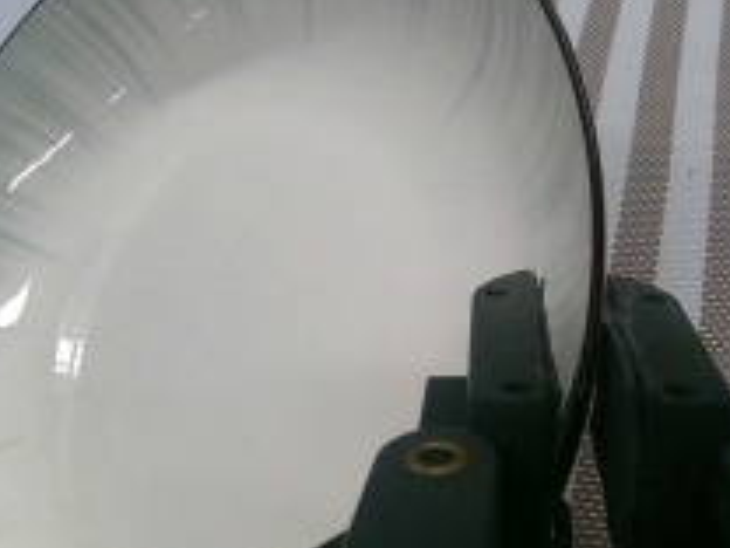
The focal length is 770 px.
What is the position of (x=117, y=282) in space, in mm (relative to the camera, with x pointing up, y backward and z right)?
(-2, -192, -56)

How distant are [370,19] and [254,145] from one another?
0.042 metres

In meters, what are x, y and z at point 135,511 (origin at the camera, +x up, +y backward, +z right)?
(-0.051, -0.172, -0.048)

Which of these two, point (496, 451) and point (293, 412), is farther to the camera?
point (293, 412)

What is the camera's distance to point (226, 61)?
177 mm

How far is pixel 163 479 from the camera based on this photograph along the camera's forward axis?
0.172m

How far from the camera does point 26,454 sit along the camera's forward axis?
18.4cm

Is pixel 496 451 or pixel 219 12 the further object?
pixel 219 12

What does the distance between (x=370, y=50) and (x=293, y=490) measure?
0.287ft

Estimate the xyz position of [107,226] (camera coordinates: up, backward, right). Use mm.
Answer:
(11, -194, -59)

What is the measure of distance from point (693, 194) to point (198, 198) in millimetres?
122

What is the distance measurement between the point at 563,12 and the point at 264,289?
15.8 cm

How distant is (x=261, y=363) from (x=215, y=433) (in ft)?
0.059

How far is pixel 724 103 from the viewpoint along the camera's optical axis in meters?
0.208

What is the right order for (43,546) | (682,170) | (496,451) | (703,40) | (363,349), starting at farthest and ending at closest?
1. (703,40)
2. (682,170)
3. (43,546)
4. (363,349)
5. (496,451)

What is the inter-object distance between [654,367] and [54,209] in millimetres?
160

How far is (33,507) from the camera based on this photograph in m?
0.177

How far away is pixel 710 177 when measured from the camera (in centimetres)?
19.1

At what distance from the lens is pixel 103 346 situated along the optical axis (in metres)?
0.190

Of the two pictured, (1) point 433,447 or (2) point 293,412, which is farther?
(2) point 293,412

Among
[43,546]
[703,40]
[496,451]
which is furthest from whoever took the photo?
[703,40]

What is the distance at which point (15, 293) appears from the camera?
7.81 inches

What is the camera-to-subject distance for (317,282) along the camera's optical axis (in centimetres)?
16.4
